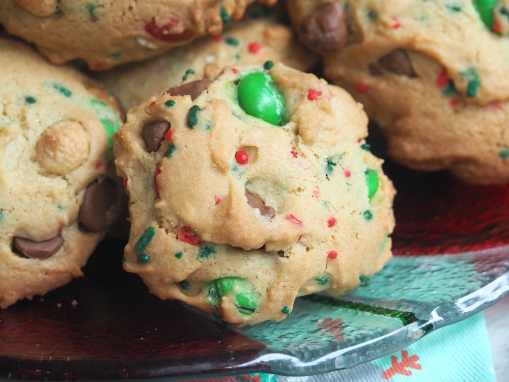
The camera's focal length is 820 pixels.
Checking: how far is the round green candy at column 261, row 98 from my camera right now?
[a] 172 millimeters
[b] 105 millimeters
a
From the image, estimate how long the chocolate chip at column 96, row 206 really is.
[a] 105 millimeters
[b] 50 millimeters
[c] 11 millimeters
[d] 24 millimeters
c
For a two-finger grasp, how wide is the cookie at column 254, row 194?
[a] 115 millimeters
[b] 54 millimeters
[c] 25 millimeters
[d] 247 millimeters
b
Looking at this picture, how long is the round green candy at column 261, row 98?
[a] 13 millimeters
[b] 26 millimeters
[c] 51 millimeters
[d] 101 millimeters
a
